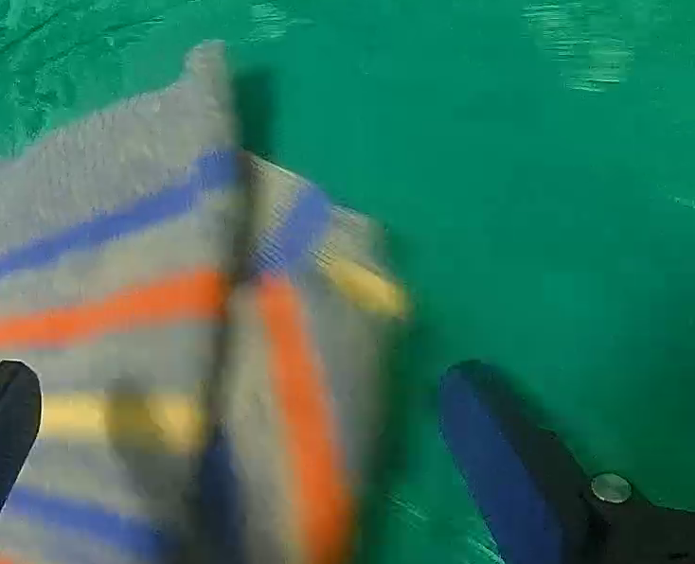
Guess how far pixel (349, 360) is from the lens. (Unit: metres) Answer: 0.127
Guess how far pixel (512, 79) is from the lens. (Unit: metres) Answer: 0.128
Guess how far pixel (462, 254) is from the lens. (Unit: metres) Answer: 0.127
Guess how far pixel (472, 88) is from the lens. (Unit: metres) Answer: 0.133
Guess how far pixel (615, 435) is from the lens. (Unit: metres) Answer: 0.103
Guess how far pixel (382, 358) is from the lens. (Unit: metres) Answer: 0.126
